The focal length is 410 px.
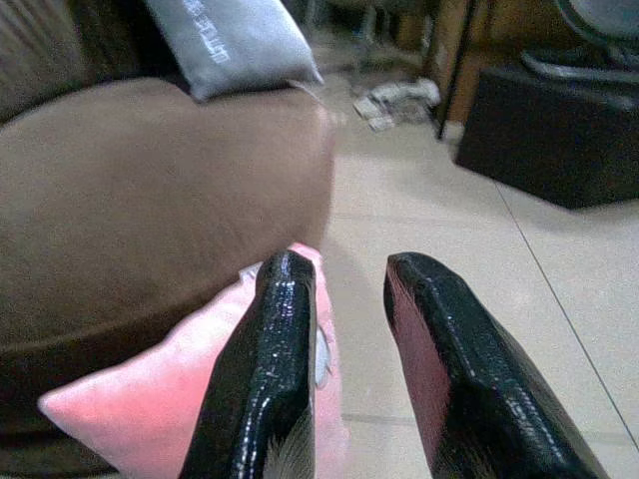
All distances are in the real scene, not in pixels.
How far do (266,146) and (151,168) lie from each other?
0.146 m

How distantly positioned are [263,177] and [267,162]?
3.0cm

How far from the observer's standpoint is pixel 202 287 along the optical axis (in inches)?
15.35

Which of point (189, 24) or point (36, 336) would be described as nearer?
point (36, 336)

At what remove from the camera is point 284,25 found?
0.663m

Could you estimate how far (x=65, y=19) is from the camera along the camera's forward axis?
2.353 ft

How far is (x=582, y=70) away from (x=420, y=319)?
119.2cm

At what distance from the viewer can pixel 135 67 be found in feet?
2.713

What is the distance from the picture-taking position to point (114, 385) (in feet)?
0.963

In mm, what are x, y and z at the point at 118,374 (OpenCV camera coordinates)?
(-150, 104, 300)

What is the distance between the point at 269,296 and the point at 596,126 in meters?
1.127

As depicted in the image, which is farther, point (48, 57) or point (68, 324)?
point (48, 57)

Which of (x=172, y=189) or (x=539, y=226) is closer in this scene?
(x=172, y=189)

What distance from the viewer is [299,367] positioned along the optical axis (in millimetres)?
61

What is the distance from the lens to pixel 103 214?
0.417 m

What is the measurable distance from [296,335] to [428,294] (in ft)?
0.083

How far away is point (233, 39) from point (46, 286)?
44.7 centimetres

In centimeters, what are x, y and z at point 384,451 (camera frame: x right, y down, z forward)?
(9.7, 32.4, 60.1)

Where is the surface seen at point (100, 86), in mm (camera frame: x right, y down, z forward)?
(-418, -281, 768)

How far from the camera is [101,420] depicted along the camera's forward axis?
28.5 cm

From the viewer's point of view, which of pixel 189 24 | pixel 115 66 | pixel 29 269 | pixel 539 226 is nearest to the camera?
pixel 29 269

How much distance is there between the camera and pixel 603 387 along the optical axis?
0.703 meters

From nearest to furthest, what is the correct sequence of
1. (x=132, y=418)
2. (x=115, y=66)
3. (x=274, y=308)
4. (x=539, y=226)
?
(x=274, y=308)
(x=132, y=418)
(x=115, y=66)
(x=539, y=226)
